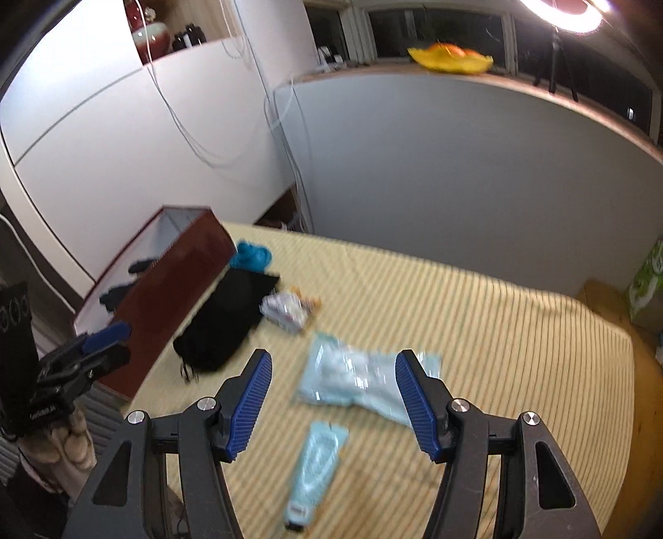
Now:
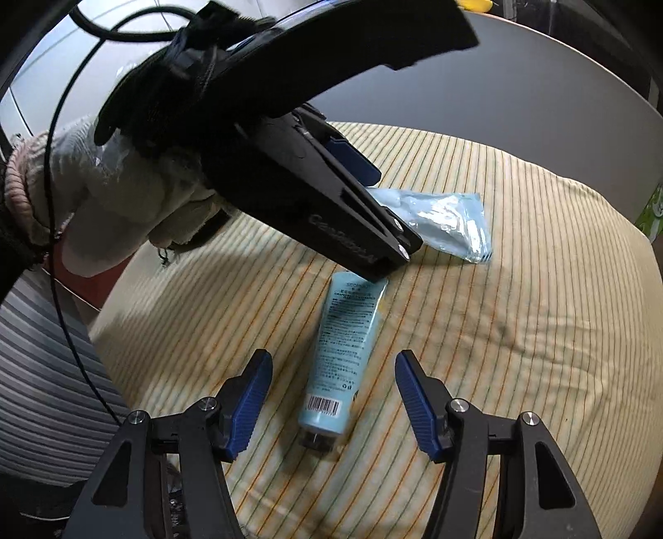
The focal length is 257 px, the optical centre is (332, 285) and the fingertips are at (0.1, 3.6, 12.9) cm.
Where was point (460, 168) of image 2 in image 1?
[431, 314]
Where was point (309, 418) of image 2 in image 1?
[289, 515]
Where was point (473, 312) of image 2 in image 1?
[406, 459]
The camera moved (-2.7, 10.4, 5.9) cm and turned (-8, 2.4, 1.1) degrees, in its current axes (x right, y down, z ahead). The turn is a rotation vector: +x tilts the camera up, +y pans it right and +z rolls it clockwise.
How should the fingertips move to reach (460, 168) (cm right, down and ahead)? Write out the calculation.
Match in image 1: (431, 314)
Lens distortion: too large to triangulate
Depth ≈ 20.4 cm
Right of the camera ≈ 12.2 cm
Down from the camera ≈ -11.1 cm
From the fingertips = (right, down, depth) − fingertips = (12.2, -11.1, 20.4) − (0.1, 3.6, 12.9) = (12.1, -14.7, 7.5) cm
Is that point where the fingertips would close? no
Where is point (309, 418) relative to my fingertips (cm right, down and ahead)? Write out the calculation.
Match in image 1: (289, 515)
Lens distortion: too large to triangulate
Depth ≈ 11.1 cm
Right of the camera ≈ -1.1 cm
Down from the camera ≈ 6.4 cm
From the fingertips = (right, down, depth) − fingertips = (-1.1, 6.4, 11.1) − (0.1, 3.6, 12.9) = (-1.2, 2.8, -1.8) cm
Is that point where the fingertips would close? no
